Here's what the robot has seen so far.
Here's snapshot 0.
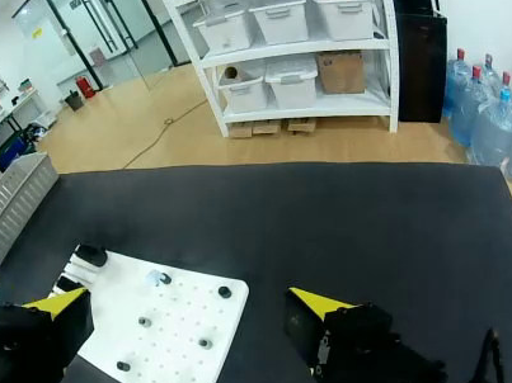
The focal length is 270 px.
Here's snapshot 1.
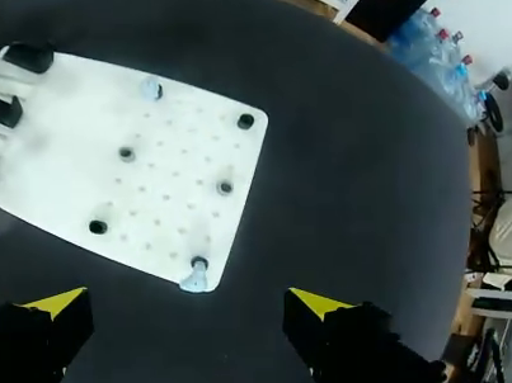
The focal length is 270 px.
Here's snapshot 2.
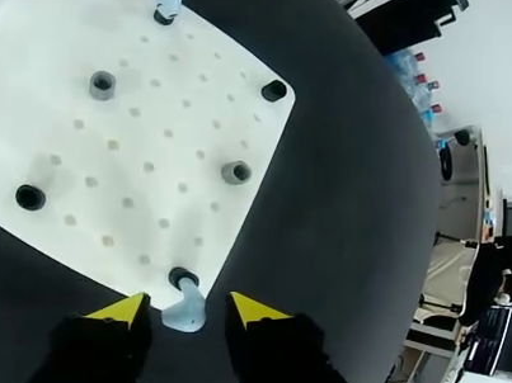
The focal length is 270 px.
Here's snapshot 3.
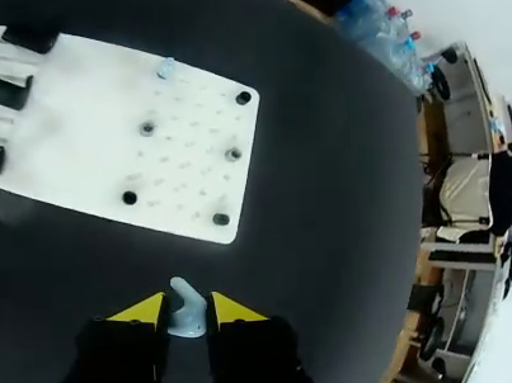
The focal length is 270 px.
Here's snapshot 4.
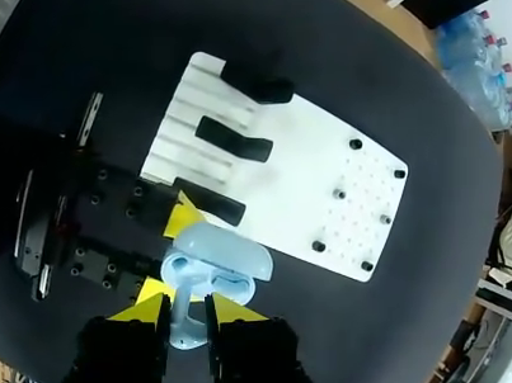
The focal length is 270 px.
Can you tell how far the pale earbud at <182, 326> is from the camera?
9.0cm
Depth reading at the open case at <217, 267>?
11.7cm
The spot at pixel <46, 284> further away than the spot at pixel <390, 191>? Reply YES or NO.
NO
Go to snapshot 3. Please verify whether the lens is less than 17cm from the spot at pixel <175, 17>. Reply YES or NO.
NO
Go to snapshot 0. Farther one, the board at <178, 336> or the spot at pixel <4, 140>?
the spot at pixel <4, 140>
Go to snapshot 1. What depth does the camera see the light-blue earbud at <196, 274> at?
16.6cm
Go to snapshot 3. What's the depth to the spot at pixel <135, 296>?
20.0cm
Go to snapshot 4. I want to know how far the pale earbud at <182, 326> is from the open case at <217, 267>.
3.4cm
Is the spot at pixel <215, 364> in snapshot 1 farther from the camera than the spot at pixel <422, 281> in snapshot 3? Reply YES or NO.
NO
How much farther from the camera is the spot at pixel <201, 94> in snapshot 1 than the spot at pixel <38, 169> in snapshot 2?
13.0cm
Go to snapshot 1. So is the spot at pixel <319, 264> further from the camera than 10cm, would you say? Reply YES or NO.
YES
